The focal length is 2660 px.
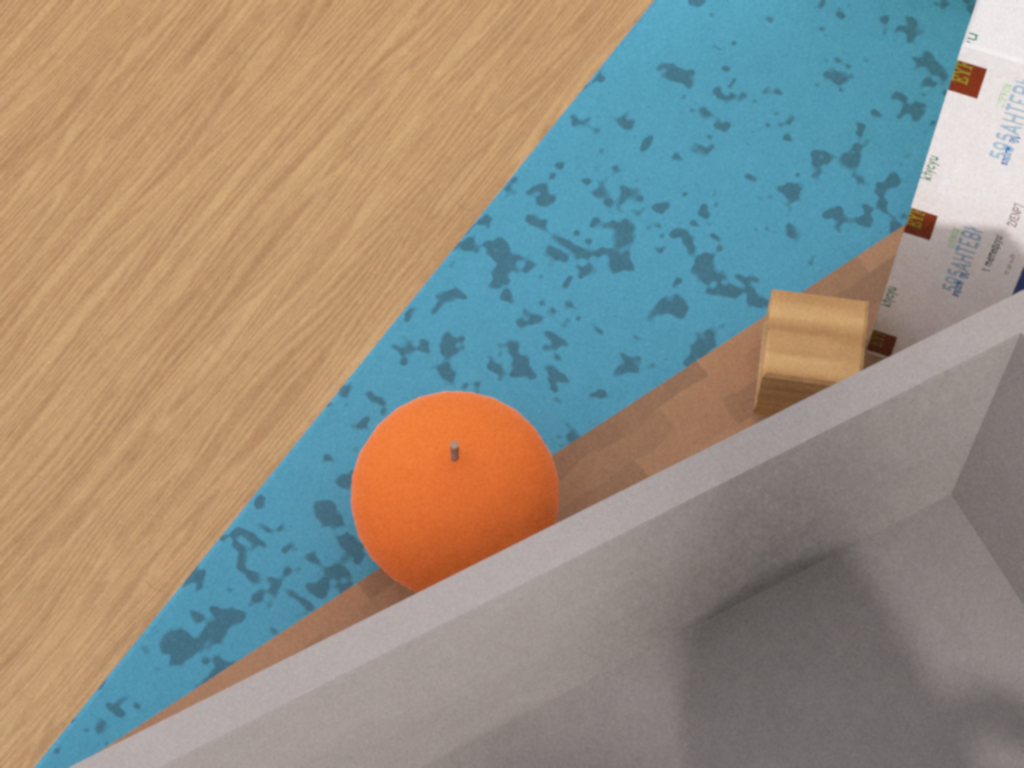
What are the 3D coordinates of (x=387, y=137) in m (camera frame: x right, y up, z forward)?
(-0.091, 0.180, 1.939)

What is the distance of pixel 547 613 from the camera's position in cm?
72.6

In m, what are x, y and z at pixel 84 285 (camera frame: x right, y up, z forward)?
(-0.303, 0.070, 1.886)

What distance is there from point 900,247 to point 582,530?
0.500 ft

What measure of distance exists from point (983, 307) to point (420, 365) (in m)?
0.180

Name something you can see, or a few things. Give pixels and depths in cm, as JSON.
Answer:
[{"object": "block", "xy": [807, 347], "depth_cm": 82.1}]

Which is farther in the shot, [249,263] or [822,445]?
[249,263]

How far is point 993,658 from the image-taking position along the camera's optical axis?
809 millimetres

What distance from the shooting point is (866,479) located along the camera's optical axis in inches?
30.33

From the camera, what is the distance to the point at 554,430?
0.844 metres

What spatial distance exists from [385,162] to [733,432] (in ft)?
3.655

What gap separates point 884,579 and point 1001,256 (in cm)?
11.2

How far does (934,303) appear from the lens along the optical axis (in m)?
0.810

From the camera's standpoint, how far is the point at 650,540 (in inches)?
28.20

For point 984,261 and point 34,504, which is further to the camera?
point 34,504

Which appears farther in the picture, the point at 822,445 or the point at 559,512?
the point at 559,512

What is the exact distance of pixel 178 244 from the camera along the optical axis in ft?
6.236

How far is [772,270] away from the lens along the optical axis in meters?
0.868
